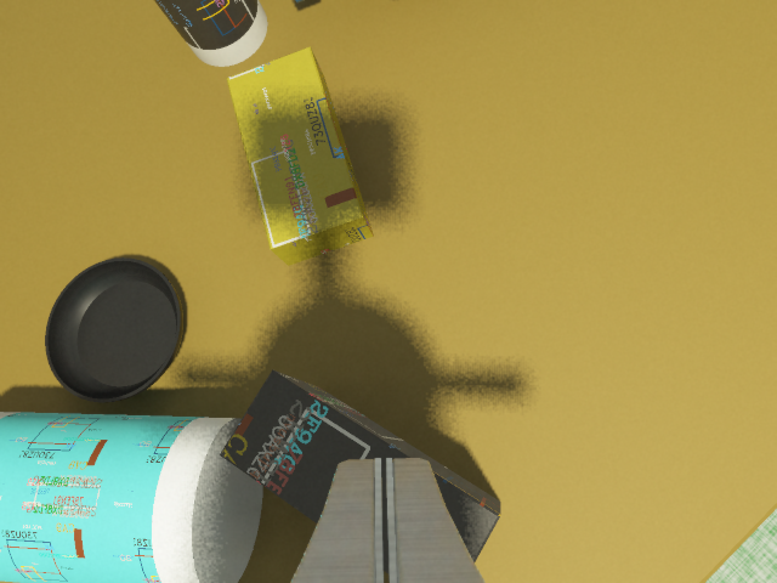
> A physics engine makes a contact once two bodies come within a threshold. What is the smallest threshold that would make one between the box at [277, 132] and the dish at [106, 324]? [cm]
5
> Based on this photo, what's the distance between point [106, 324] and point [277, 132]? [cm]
13
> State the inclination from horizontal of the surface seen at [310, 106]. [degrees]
0
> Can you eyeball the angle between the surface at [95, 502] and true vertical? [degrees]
87
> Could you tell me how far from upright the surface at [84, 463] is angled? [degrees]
65
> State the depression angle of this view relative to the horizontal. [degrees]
73
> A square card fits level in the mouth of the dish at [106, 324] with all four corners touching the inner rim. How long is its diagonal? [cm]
7
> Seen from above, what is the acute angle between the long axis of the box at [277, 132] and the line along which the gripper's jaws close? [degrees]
75
